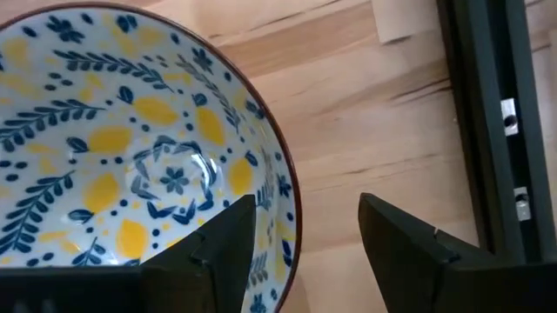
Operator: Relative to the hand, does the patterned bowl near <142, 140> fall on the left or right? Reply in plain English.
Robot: To reach the patterned bowl near <142, 140>, the hand has to go left.
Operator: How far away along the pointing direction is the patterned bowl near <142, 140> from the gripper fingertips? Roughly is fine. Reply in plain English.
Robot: The patterned bowl near <142, 140> lies ahead of the gripper tips, along the gripper axis, by 3cm.
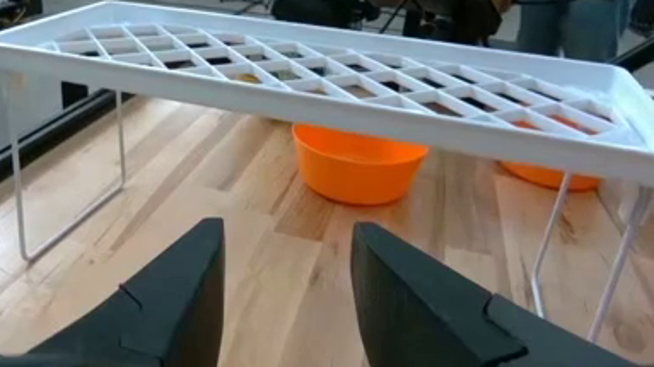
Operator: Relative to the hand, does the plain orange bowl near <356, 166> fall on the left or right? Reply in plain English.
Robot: To reach the plain orange bowl near <356, 166>, the hand has to go right.
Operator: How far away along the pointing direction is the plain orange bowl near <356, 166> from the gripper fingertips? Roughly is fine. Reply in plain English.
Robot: The plain orange bowl near <356, 166> lies ahead of the gripper tips, along the gripper axis, by 32cm.
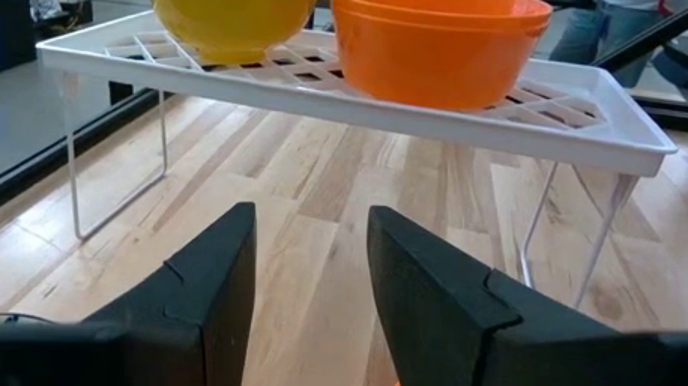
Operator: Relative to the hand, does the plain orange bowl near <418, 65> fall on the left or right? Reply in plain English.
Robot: To reach the plain orange bowl near <418, 65>, the hand has to go right.
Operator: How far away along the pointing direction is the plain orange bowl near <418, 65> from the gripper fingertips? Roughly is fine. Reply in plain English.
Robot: The plain orange bowl near <418, 65> lies ahead of the gripper tips, along the gripper axis, by 15cm.
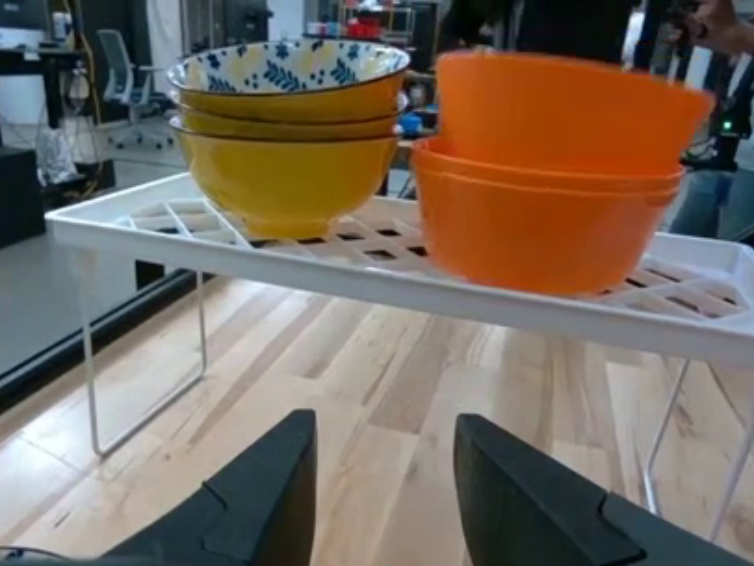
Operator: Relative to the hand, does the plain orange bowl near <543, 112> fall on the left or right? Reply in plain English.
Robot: To reach the plain orange bowl near <543, 112>, the hand has to go right.
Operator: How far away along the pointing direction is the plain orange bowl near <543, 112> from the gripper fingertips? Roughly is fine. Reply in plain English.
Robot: The plain orange bowl near <543, 112> lies ahead of the gripper tips, along the gripper axis, by 15cm.
